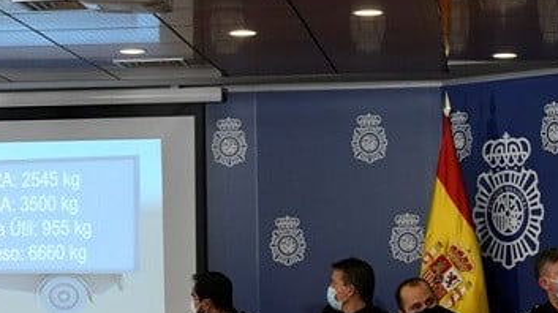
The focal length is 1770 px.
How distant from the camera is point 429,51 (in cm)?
968

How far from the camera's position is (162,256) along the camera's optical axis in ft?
37.0

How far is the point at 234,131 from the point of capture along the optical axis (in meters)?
11.3

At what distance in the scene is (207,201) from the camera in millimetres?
11285

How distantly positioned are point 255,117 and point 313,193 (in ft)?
2.03

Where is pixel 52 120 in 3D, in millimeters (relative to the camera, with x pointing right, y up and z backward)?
(-1461, 230, -11426)

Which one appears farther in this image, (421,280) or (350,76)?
(350,76)

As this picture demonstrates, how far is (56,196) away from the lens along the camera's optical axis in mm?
11308

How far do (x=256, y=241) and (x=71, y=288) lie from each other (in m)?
1.24

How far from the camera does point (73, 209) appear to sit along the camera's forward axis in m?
11.3

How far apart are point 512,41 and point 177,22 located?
180 cm

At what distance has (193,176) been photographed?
37.0 ft

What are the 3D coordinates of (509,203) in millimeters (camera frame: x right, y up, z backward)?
(1382, -279, -10560)

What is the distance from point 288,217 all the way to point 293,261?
28 centimetres

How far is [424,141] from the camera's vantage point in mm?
11064

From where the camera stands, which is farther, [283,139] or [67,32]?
[283,139]

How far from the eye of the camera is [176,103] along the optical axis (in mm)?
11310

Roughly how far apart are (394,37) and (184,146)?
253 centimetres

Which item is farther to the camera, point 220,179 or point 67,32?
point 220,179

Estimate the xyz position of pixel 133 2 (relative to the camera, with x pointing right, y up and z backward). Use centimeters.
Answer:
(-54, 57, -650)

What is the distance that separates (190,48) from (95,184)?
6.38 feet
